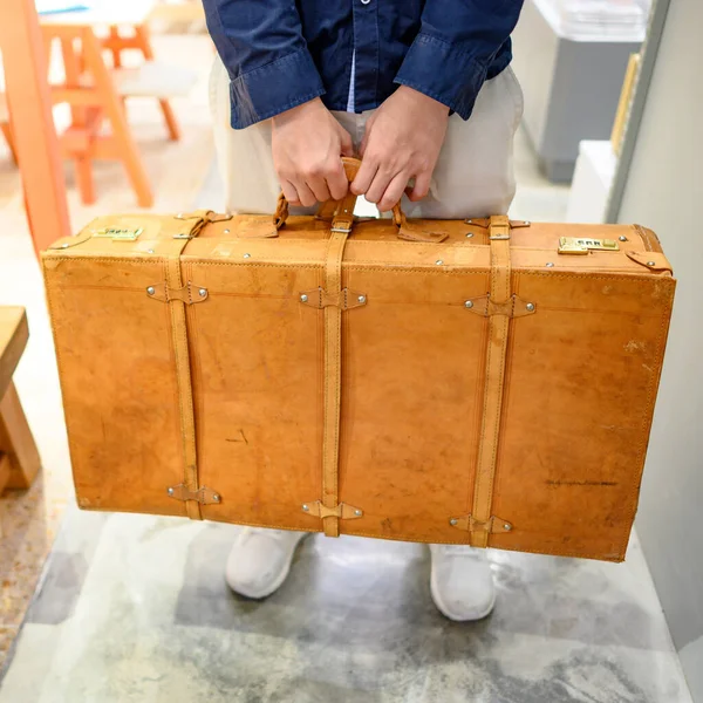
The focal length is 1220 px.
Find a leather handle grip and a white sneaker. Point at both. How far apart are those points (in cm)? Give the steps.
Leather handle grip: pixel (350, 177), depth ~ 152.0 cm
White sneaker: pixel (261, 560), depth ~ 179.7 cm
Gap across the image ~ 54.1 cm
Depth gap = 179.7 - 152.0 = 27.7 cm
Distance = sqrt(gap across the image**2 + depth gap**2) = sqrt(54.1**2 + 27.7**2) = 60.8 cm
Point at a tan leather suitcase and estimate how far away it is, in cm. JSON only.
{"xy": [366, 374], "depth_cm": 153.2}
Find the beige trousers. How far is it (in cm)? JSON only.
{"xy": [454, 173], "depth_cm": 156.9}
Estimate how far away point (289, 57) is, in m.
1.453
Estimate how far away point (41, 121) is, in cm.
226.2
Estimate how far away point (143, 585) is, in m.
1.817
